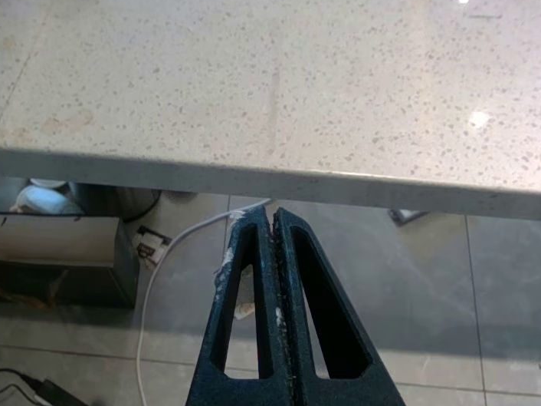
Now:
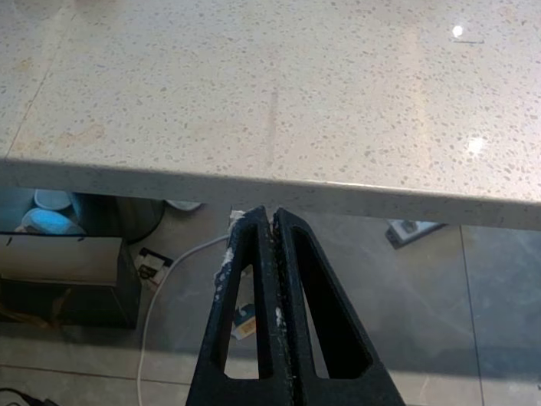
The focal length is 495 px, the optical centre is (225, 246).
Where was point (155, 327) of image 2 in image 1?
[154, 306]
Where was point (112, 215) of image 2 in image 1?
[109, 193]
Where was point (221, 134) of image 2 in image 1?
[218, 119]
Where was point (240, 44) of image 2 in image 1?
[239, 20]
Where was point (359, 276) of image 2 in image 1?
[360, 255]
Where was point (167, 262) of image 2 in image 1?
[165, 241]
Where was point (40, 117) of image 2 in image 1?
[24, 101]
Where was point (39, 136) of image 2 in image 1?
[23, 123]
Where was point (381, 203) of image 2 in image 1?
[389, 193]
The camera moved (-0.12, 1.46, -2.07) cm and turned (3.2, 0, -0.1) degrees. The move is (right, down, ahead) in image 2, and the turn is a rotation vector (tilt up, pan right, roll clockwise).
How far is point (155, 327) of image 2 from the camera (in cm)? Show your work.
Match in image 1: (154, 306)
Lens distortion: small
Corrected for the turn = (154, 306) rotated by (-3.2, 0, 0.1) degrees = (153, 334)
Parallax in y = 334 - 327 = 7 px, too small to triangulate
Depth ≈ 120.5 cm
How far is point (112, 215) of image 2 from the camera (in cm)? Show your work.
Match in image 1: (109, 193)
Lens distortion: small
Corrected for the turn = (109, 193) rotated by (-3.2, 0, 0.1) degrees = (110, 221)
Parallax in y = 221 - 215 = 6 px, too small to triangulate
Depth ≈ 114.0 cm
